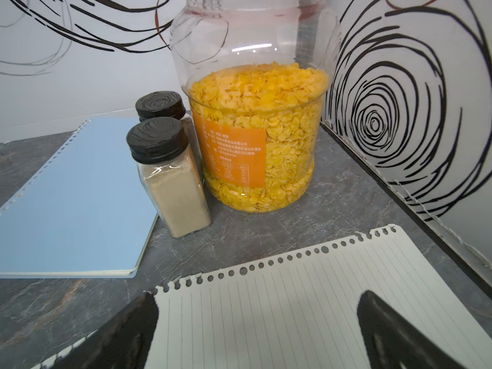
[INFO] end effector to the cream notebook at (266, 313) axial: 4.4 centimetres
